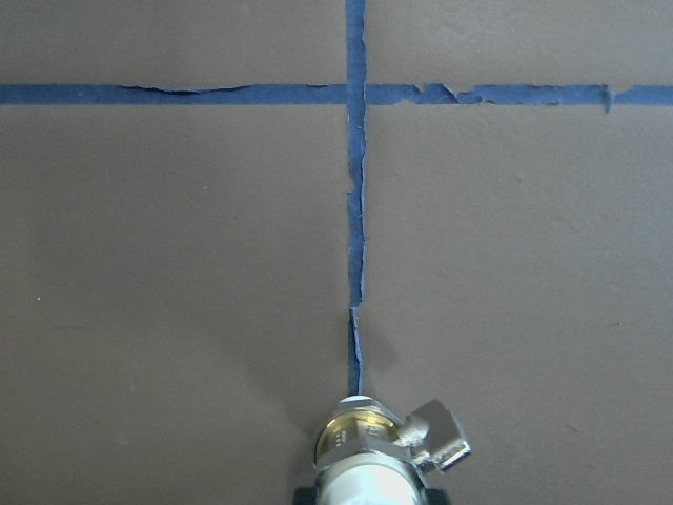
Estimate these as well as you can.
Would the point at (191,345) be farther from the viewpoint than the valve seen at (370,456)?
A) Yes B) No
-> A
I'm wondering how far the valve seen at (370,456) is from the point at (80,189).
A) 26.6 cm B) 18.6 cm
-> B
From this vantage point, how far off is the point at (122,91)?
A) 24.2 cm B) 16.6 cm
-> A
